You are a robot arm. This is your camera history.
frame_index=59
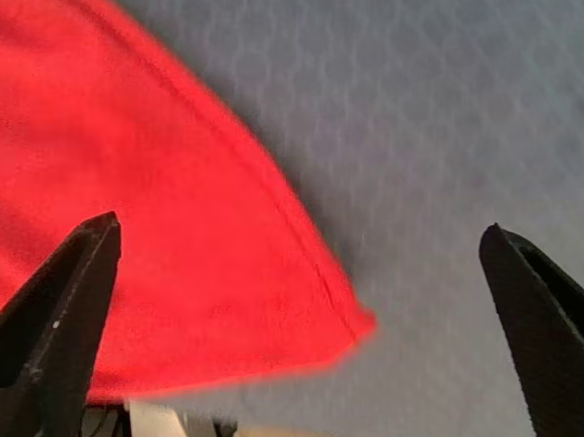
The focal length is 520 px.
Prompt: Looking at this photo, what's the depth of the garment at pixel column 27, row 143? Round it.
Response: 12cm.

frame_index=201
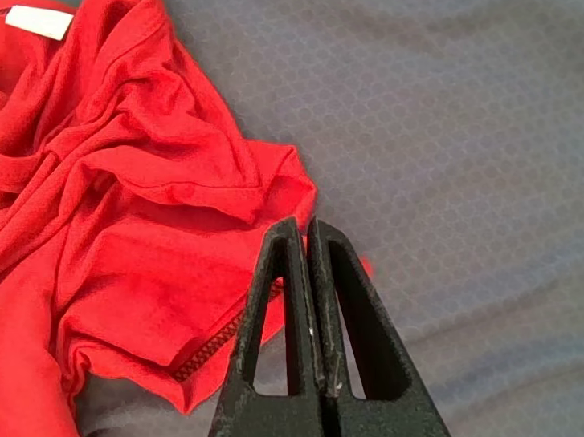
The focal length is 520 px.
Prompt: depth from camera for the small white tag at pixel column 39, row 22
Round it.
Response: Its depth is about 26cm.

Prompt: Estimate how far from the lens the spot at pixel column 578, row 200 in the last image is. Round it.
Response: 27cm.

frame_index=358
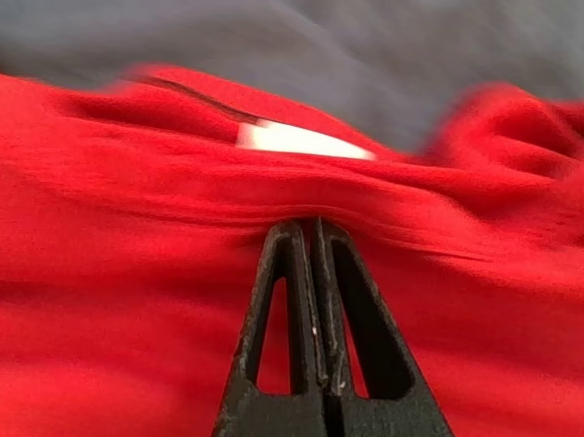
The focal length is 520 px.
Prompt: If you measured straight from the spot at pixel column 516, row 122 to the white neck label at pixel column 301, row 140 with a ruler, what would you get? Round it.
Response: Straight line: 6cm.

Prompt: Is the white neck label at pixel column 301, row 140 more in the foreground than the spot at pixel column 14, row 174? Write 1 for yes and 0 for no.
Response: 0

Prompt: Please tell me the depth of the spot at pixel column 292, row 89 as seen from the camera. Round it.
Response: Depth: 15cm.

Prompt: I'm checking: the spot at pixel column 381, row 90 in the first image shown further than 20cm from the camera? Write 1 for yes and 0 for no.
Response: 0

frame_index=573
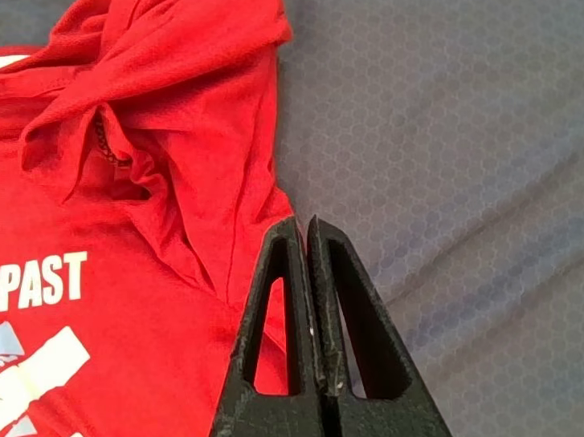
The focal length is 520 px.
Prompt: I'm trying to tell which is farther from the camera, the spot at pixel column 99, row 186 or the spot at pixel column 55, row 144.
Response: Looks like the spot at pixel column 99, row 186.

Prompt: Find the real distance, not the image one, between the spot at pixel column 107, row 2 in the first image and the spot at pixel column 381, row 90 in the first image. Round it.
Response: My estimate is 6cm.

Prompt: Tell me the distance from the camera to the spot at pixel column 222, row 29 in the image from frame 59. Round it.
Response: Approximately 11cm.

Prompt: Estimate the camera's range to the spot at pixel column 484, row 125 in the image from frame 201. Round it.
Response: 27cm from the camera.

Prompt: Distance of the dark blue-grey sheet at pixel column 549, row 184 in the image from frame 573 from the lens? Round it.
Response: It's about 25cm away.

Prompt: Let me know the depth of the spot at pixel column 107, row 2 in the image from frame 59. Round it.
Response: The spot at pixel column 107, row 2 in the image from frame 59 sits about 10cm away.

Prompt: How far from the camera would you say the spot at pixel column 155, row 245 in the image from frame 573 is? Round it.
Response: About 26cm.

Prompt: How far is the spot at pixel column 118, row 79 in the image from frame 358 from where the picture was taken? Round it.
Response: 14cm.

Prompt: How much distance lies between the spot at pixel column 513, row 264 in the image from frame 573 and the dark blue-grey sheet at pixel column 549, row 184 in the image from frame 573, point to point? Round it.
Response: roughly 4cm

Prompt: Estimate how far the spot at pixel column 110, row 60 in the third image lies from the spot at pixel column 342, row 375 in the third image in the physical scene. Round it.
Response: Estimated: 11cm.

